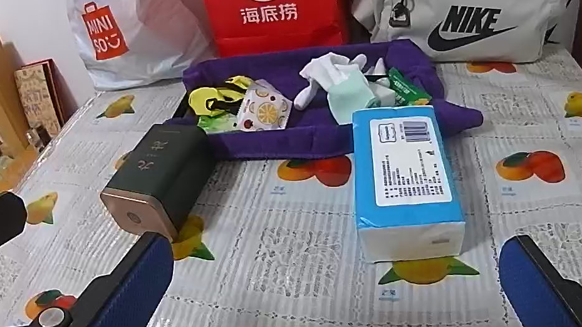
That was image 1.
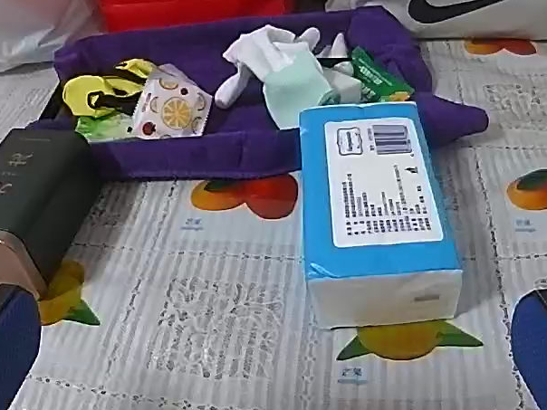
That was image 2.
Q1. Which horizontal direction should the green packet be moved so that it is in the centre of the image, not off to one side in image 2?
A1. left

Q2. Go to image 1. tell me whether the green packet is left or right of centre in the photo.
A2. right

